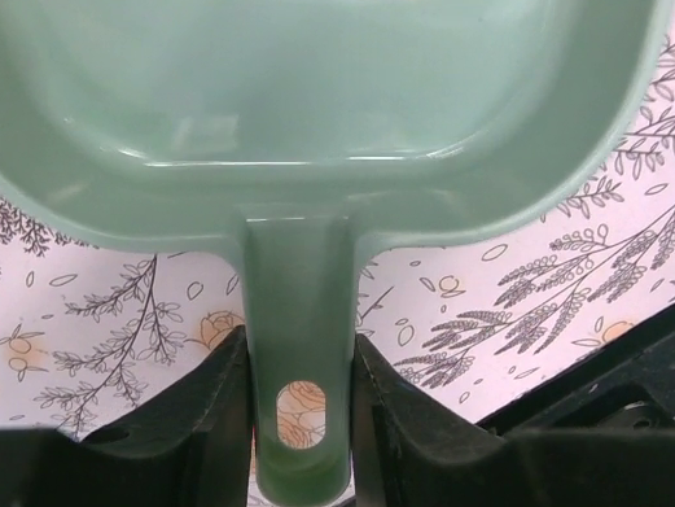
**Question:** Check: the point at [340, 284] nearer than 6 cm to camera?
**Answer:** No

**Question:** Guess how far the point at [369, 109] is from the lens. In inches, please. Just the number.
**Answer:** 5.0

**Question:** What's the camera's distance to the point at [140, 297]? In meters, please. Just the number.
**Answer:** 0.153

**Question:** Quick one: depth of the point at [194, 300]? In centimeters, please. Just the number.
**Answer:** 15.5

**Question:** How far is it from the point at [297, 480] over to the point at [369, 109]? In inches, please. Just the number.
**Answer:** 3.9

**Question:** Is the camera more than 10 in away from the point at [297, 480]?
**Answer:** No

